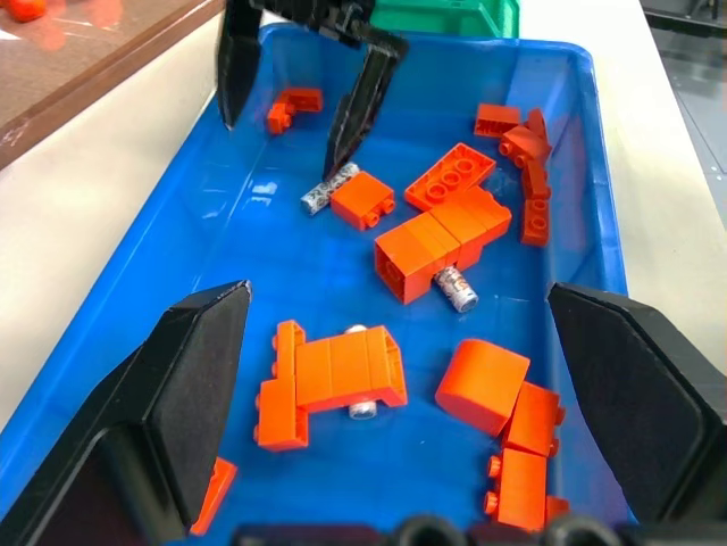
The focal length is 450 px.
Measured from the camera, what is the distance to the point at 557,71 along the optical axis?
0.299m

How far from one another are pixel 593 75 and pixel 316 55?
184 mm

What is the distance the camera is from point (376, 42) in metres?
0.216

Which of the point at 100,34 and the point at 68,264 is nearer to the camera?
the point at 68,264

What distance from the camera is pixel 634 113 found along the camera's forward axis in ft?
1.108

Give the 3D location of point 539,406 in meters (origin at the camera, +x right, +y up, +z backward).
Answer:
(0.077, -0.057, -0.195)

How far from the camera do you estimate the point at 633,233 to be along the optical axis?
27.3 cm

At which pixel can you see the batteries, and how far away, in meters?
(456, 287), 0.234 meters

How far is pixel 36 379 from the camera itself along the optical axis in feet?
0.557

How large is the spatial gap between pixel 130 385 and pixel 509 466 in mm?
164

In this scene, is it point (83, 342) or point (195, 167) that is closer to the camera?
point (83, 342)

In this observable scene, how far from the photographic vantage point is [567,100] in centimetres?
28.3

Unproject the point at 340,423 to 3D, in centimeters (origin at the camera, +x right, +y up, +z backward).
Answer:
(-1.0, -6.8, -20.7)

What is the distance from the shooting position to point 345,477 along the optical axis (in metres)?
0.194

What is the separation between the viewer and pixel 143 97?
36.5 centimetres

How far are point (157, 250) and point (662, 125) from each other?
35.9 centimetres

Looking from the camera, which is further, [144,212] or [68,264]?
[68,264]
